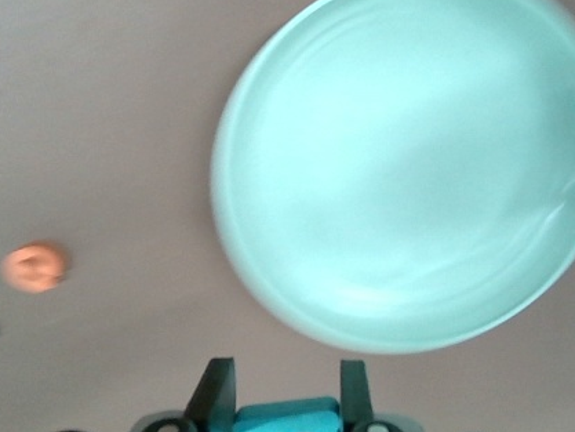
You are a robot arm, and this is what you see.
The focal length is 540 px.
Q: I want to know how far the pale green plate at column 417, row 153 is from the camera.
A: 10.9 in
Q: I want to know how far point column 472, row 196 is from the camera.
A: 11.3 in
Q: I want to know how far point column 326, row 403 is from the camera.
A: 6.0 in
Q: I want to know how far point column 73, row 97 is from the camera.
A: 10.5 in
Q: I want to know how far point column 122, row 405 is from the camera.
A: 13.4 in
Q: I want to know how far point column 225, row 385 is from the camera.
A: 5.9 in
